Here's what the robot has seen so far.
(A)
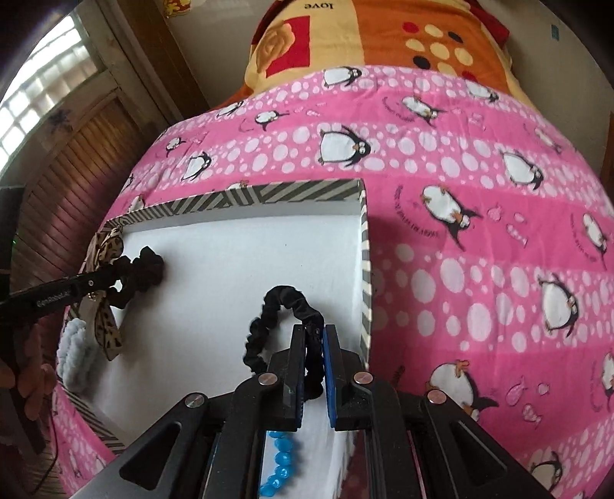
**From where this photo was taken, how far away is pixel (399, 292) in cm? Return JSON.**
{"result_cm": 14.3}

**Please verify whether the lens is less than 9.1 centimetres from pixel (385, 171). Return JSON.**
{"result": false}

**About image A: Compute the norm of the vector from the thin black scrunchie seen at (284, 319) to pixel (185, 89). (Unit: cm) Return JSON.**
{"result_cm": 73.6}

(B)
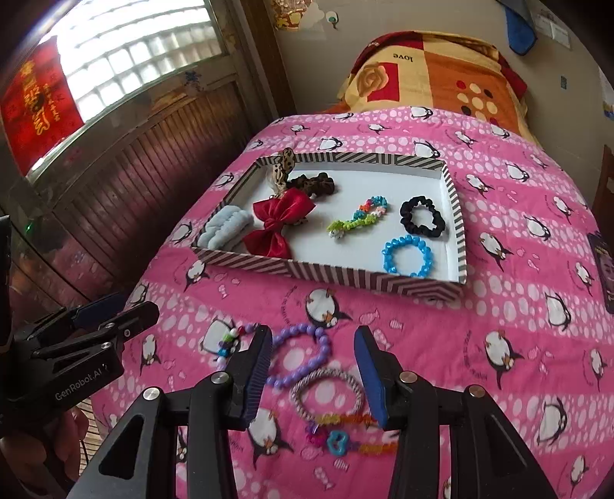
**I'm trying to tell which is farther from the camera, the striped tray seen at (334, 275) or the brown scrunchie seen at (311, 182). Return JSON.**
{"result": "brown scrunchie"}

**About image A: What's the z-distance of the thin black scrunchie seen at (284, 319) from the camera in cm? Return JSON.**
{"result_cm": 14.9}

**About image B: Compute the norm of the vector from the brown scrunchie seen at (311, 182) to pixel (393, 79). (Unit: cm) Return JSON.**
{"result_cm": 42.9}

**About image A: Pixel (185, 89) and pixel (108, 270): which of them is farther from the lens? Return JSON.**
{"result": "pixel (185, 89)"}

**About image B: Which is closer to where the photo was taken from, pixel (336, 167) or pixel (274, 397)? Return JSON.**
{"result": "pixel (274, 397)"}

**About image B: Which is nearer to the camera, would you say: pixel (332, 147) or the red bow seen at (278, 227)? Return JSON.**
{"result": "red bow seen at (278, 227)"}

